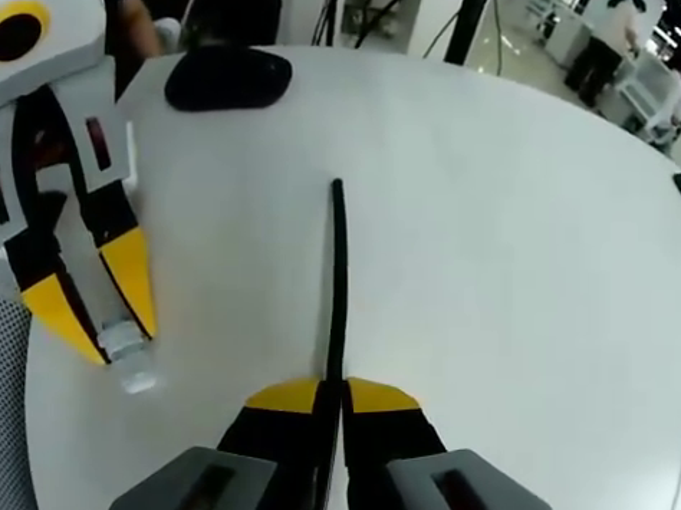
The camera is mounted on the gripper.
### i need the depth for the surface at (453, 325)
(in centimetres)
14.7 cm.

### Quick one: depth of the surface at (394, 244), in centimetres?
16.2 cm.

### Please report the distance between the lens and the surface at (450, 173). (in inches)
7.6 in.

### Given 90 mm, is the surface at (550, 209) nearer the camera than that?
No.

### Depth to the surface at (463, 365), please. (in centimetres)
13.8 cm.

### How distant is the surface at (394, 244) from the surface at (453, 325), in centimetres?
5.3 cm.

